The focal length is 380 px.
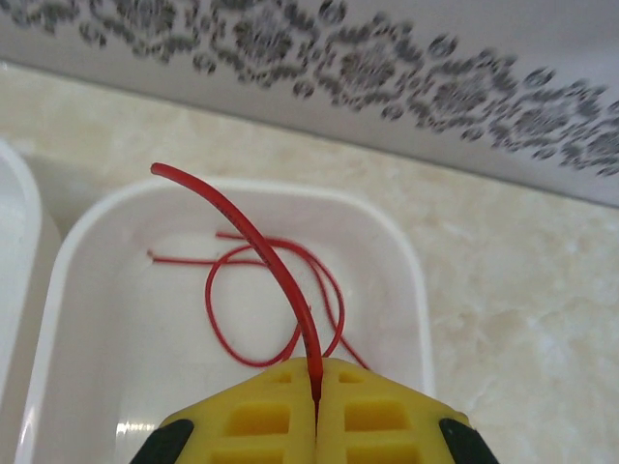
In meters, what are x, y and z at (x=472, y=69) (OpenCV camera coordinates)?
(0.088, -0.091, 0.205)

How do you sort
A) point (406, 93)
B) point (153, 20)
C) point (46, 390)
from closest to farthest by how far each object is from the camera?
point (46, 390) < point (153, 20) < point (406, 93)

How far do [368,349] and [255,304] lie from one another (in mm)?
71

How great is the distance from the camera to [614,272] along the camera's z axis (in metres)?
0.311

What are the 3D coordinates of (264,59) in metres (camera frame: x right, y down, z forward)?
(-0.025, -0.099, 0.211)

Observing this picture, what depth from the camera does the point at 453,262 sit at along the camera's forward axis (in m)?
0.273

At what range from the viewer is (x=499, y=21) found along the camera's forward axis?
17.6 centimetres

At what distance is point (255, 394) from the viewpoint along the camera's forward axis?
0.073 m

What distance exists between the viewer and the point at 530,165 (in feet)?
0.938

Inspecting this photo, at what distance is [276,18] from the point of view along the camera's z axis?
186mm

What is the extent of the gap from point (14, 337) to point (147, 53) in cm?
16.1

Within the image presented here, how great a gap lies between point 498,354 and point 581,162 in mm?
153

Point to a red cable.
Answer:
(262,241)

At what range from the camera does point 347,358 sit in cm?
22.7

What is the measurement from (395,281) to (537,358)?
5.93 inches

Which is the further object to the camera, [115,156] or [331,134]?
[331,134]

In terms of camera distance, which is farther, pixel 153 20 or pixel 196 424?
pixel 153 20

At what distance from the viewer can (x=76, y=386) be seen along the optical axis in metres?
0.166
